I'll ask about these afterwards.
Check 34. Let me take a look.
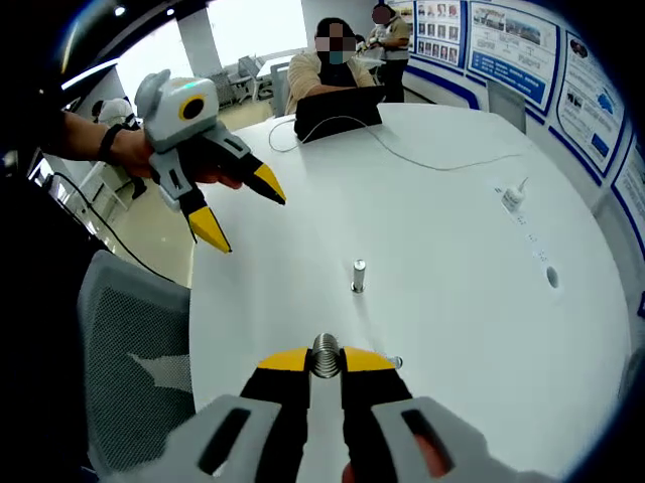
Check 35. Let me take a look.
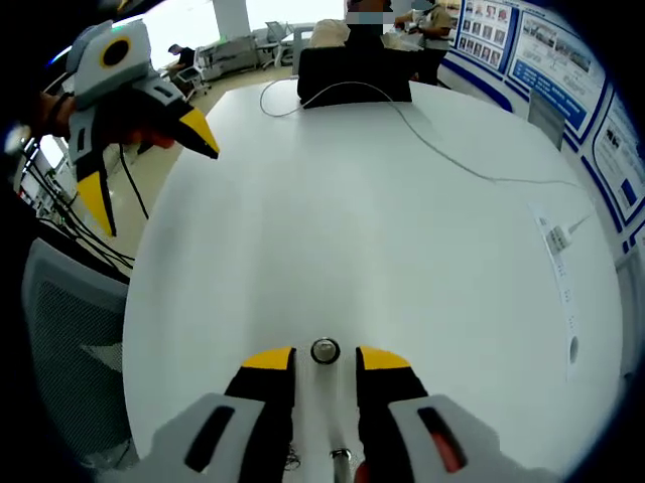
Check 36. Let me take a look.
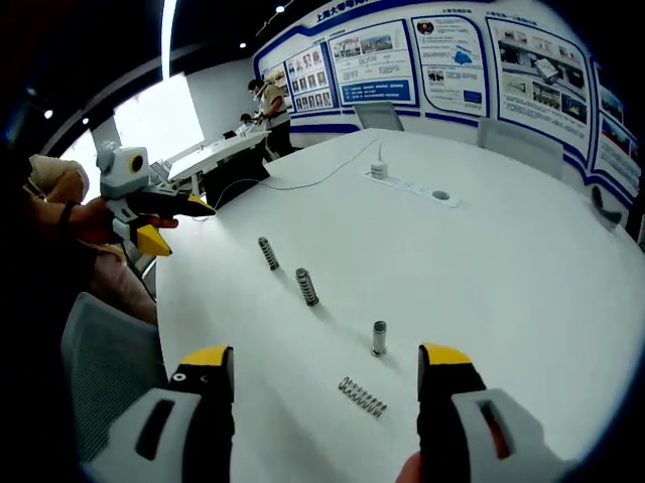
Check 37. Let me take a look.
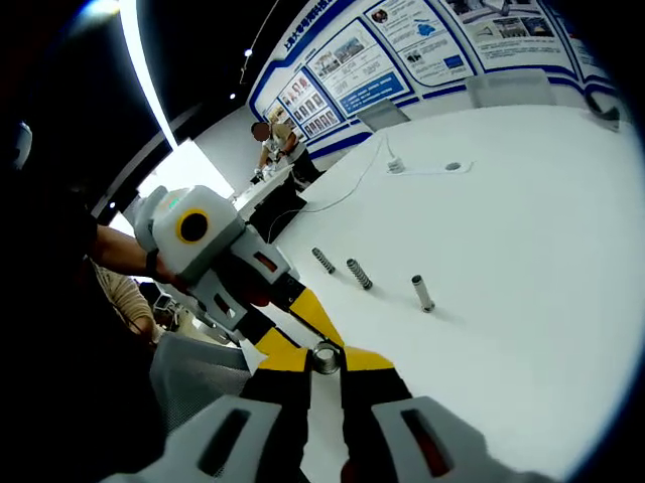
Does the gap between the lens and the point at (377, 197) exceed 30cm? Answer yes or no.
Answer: yes
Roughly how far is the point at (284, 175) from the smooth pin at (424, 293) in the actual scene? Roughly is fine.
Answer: 221cm
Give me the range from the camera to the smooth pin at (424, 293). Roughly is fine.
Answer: 21cm
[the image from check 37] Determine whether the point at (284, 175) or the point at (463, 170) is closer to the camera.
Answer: the point at (463, 170)
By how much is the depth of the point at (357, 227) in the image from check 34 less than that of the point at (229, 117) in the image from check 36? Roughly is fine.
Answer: 317cm
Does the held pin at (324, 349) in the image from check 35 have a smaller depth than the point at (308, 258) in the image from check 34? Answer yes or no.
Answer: yes
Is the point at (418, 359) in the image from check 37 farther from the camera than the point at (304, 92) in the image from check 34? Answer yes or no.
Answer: no
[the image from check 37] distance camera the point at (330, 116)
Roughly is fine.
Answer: 275cm
